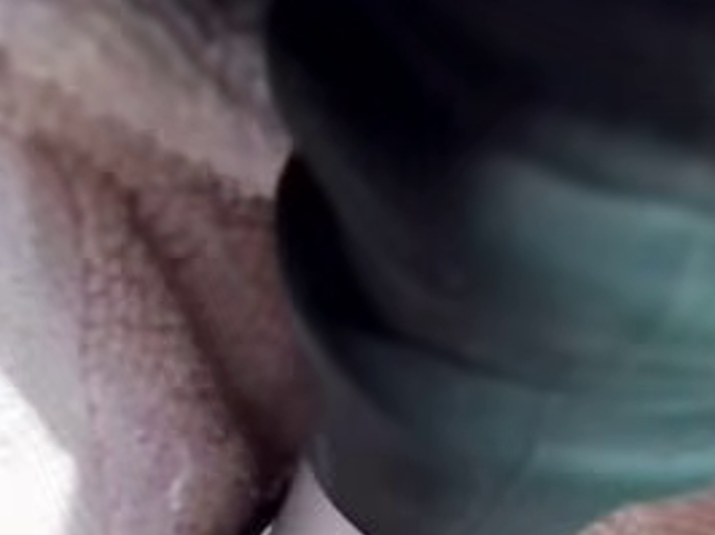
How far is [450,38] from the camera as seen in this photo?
0.239 feet

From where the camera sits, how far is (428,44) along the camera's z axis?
7.4cm

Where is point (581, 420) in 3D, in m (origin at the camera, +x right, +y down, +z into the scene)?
(0.024, 0.017, 0.088)

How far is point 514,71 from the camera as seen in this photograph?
0.070 metres

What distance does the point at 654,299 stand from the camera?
0.078 m

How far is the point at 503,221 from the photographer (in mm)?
74

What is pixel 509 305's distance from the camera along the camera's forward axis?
0.264 ft

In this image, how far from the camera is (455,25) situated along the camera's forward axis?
0.072m

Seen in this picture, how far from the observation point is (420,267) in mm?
83

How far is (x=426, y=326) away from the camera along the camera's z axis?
0.086 m

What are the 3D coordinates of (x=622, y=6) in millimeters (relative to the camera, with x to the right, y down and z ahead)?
(19, -18, 63)
